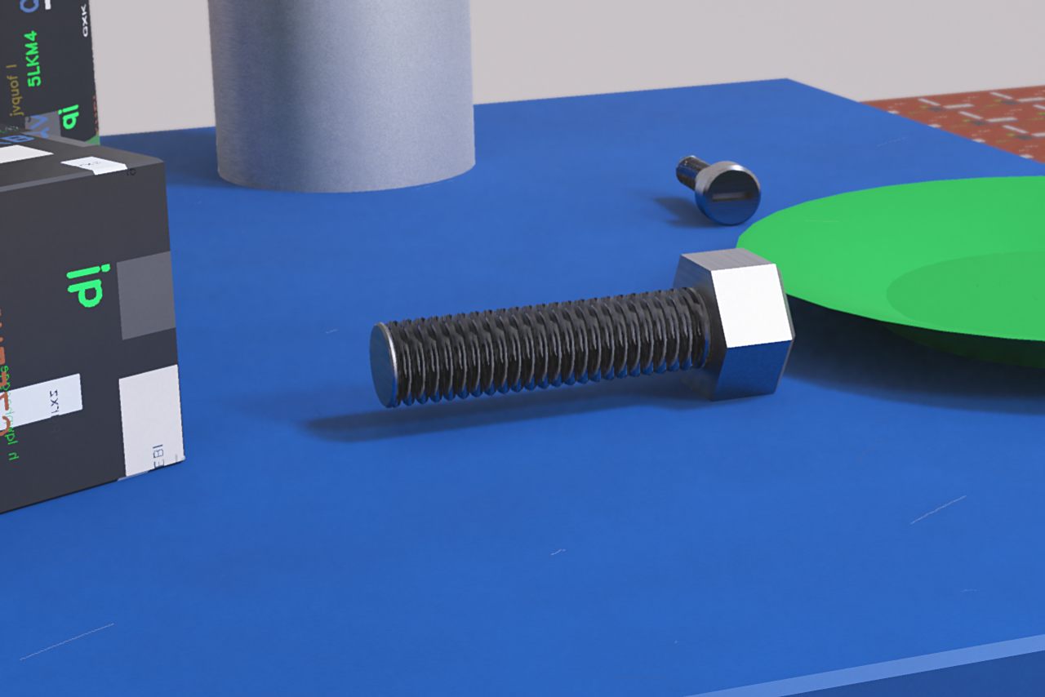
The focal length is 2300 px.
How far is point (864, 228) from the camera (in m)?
0.645
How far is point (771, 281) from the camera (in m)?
0.527
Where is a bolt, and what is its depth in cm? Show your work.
Pixel: (721, 189)
Opposite edges: (701, 211), (733, 162)
Apparent size = √((733 - 701)² + (211 - 162)²) = 59 px
Actual size ≈ 1.8 cm
Depth = focal length · actual size / apparent size = 2300 · 1.8 / 59 = 70.2 cm
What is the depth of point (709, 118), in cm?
88.1
